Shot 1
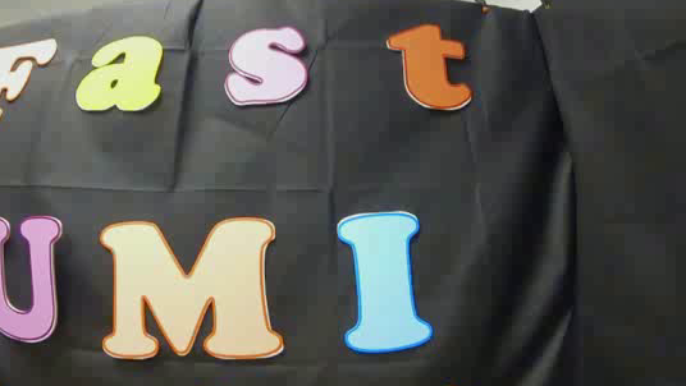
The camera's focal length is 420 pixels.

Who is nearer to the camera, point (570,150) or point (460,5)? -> Point (570,150)
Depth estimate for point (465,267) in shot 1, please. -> Approx. 79.5 centimetres
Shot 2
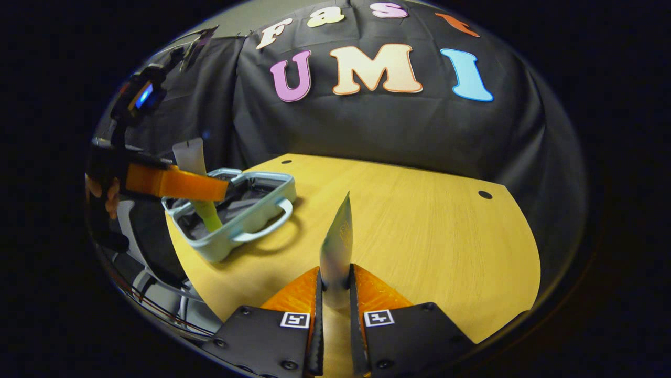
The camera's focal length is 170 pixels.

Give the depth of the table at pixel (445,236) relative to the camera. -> Approx. 29.7 centimetres
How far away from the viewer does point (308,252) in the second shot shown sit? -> Approx. 29.8 centimetres
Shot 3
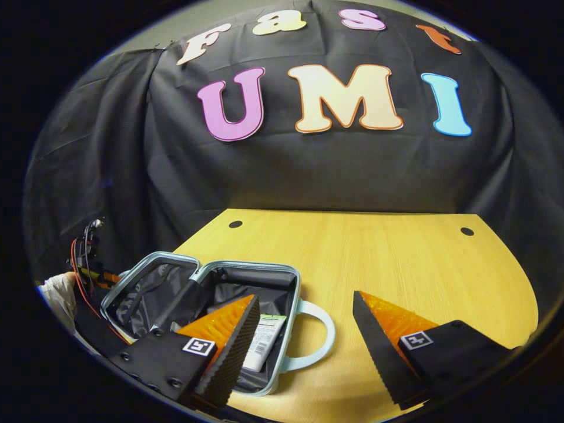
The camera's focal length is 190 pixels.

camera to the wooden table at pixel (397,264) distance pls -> Approx. 39.8 centimetres
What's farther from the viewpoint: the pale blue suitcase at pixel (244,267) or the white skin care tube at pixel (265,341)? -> The pale blue suitcase
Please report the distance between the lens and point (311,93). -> Approx. 49.7 centimetres
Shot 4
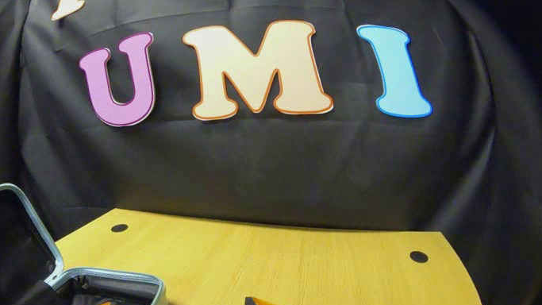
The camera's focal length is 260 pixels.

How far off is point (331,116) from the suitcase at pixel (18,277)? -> Approx. 80.7 centimetres
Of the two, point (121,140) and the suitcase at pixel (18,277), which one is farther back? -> Point (121,140)
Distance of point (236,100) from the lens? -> Approx. 65.0 centimetres
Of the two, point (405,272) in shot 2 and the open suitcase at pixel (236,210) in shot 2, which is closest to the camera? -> Point (405,272) in shot 2
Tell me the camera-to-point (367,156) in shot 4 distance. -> Approx. 67.6 centimetres
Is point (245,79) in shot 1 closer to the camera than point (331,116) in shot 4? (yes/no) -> No
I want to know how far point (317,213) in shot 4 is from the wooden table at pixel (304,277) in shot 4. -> Approx. 25.1 centimetres
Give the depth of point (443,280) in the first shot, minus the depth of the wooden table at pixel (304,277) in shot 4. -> 30.8 centimetres
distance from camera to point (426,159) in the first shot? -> Approx. 87.2 centimetres
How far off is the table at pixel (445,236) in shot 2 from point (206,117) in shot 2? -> Approx. 123.9 centimetres
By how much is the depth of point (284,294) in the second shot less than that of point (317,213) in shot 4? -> 61.4 centimetres
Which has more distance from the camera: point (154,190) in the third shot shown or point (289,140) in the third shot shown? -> Point (154,190) in the third shot shown
